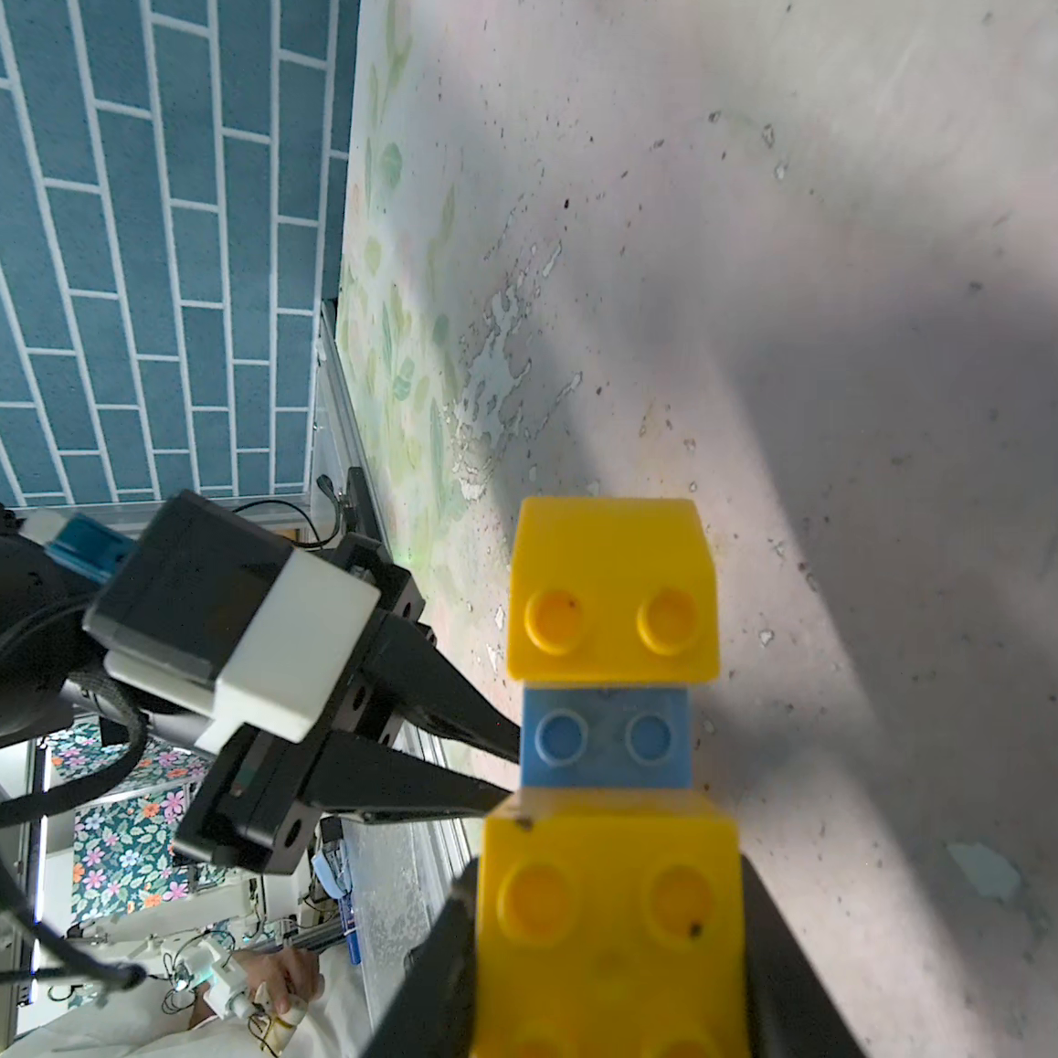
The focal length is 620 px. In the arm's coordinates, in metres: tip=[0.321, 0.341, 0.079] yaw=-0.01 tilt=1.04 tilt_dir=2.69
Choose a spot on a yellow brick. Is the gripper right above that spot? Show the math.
Yellow brick: at (607, 874)
Where the gripper would land: (867, 769)
Error right in the picture ≈ 0.018 m (as if seen from straight overhead; perspective puts the point's pixel left of the landing spot)
Error up in the picture ≈ 0.014 m (as if seen from straight overhead; perspective puts the point's pixel below the landing spot)
Picture right, in the arm's axes = (cos(yaw), sin(yaw)) = (cos(-0.01), sin(-0.01)) = (1.000, -0.010)
Picture up, in the arm's axes = (-sin(yaw), cos(yaw)) = (0.010, 1.000)
Move = error right × picture right + error up × picture up = 0.018 × (1.000, -0.010) + 0.014 × (0.010, 1.000) = (0.018, 0.014) m
Target = tip + move = (0.321, 0.341) + (0.018, 0.014) = (0.339, 0.355) m
Distance to move = √(0.018² + 0.014²) = 0.023 m
Lined up (within 0.02 m)? 0.023 ≥ 0.02, so no
